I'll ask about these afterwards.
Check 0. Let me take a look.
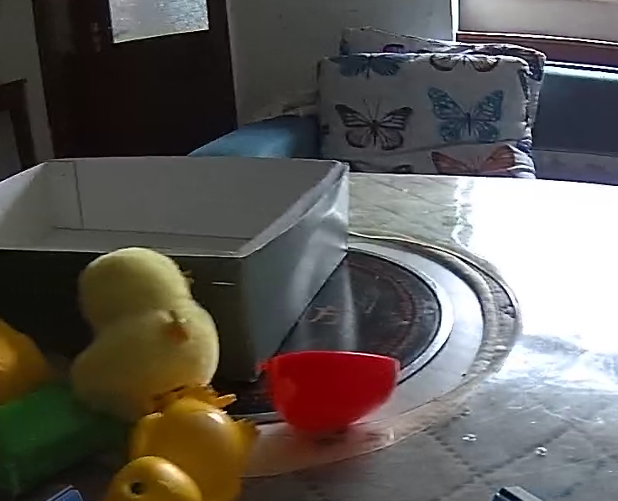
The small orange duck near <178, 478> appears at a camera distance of 8 in.
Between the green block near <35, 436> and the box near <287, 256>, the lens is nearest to the green block.
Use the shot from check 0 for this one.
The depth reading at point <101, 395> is 10 in.
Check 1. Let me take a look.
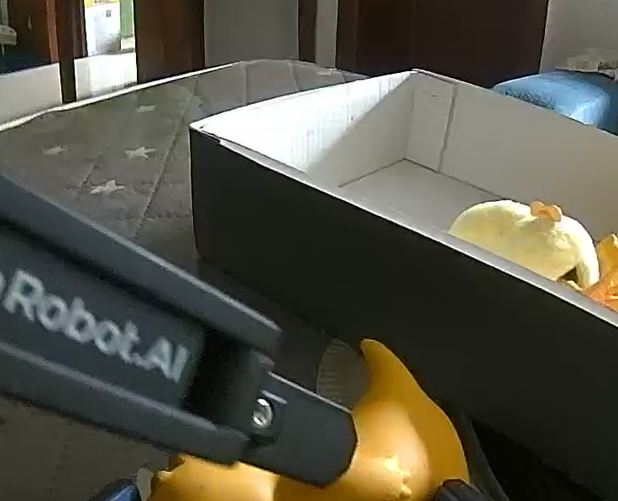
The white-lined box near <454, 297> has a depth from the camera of 8 in.
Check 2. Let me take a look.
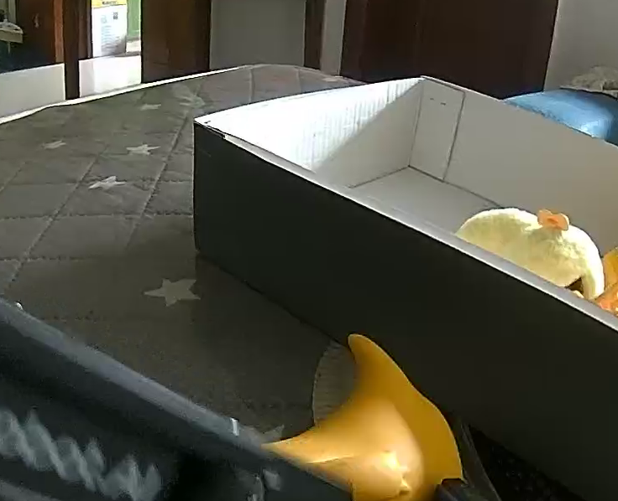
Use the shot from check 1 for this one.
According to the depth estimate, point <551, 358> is 8 in from the camera.
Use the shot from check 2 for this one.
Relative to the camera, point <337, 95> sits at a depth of 14 in.
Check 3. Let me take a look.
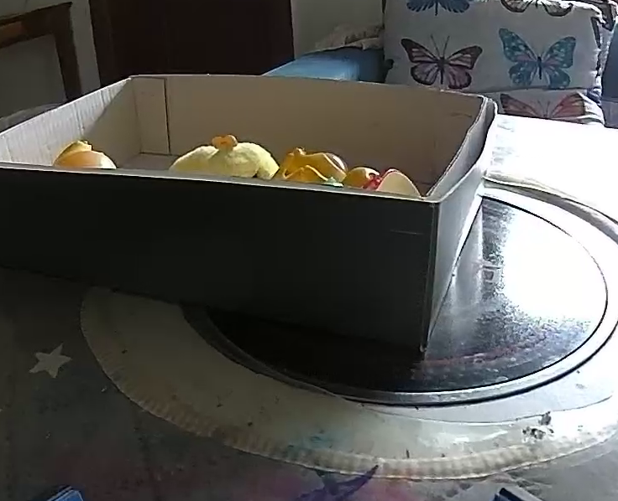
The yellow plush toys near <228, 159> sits 13 in from the camera.
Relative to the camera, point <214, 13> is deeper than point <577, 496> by 85 in.
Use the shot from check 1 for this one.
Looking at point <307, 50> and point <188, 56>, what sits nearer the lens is point <307, 50>.
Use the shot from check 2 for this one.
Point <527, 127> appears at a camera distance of 14 in.
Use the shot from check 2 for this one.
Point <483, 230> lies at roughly 11 in from the camera.
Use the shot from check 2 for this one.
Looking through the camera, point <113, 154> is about 18 in away.
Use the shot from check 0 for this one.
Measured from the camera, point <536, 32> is 92 in away.
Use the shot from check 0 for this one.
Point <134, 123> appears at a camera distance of 100 in.
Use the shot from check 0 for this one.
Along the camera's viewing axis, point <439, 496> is 9 in out.
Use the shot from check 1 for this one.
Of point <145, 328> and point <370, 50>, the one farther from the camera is point <370, 50>.
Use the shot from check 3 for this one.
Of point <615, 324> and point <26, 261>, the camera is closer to point <615, 324>.
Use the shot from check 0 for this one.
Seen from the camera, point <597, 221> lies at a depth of 20 in.
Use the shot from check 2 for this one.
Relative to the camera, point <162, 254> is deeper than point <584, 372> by 5 in.
